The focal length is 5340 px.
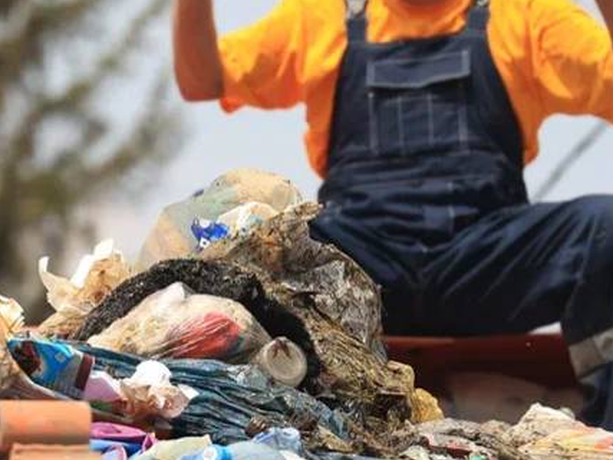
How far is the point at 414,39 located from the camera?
10389 mm

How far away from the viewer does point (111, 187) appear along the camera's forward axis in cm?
4483

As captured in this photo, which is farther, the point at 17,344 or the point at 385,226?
the point at 385,226

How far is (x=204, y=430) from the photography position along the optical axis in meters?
7.31

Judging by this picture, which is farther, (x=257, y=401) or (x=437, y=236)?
(x=437, y=236)

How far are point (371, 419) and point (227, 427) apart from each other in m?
0.73

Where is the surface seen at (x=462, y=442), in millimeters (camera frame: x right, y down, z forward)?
(227, 308, 7759)

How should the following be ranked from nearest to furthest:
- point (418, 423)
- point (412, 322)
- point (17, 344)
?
point (17, 344) → point (418, 423) → point (412, 322)

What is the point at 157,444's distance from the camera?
23.1 ft

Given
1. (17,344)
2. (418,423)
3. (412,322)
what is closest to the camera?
(17,344)

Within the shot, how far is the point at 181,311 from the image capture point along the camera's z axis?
784 cm

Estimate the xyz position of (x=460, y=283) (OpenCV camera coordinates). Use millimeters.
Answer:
(287, 101, 9988)

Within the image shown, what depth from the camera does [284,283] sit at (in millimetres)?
8400

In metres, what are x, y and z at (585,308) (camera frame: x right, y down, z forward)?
(0.50, 0.14, 9.65)

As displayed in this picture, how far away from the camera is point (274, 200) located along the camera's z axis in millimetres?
9211

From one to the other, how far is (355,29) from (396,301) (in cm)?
68

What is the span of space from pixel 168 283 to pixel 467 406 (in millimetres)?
1573

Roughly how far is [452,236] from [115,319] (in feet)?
7.10

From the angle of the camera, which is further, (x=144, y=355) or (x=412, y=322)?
(x=412, y=322)

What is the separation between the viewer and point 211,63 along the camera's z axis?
1057cm

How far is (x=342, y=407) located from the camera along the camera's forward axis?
311 inches

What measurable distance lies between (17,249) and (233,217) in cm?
3448

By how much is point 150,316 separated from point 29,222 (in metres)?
35.8
